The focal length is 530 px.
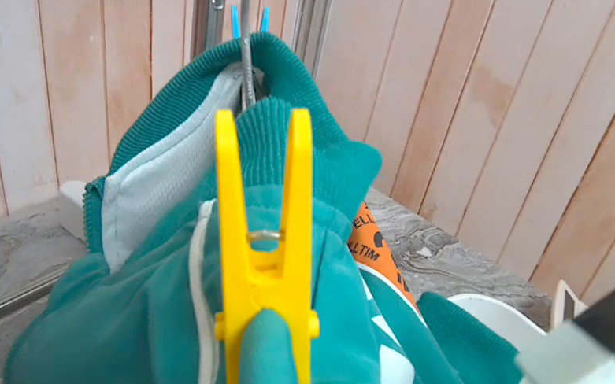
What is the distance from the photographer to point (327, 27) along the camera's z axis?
0.860 meters

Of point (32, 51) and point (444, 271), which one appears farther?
point (444, 271)

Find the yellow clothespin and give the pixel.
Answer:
(265,247)

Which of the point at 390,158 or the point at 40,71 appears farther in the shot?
the point at 390,158

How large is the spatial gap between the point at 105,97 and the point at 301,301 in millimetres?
612

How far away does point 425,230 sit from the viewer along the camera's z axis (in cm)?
73.3

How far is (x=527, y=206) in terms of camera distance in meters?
0.734

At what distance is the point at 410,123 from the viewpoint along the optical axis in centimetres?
81.4

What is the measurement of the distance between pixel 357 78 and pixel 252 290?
0.783 metres

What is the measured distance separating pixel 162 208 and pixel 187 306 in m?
0.066

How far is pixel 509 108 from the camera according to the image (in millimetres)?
717

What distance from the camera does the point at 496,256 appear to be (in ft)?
2.551

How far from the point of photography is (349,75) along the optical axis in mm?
861

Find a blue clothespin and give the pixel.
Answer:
[235, 22]

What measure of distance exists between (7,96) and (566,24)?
63.5 centimetres

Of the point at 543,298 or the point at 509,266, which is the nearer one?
the point at 543,298

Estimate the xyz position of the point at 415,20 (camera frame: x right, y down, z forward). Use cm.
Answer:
(15.1, -22.3, 76.8)

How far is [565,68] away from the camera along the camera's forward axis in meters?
0.663

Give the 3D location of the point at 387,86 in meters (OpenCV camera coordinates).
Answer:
(0.120, -0.147, 0.825)
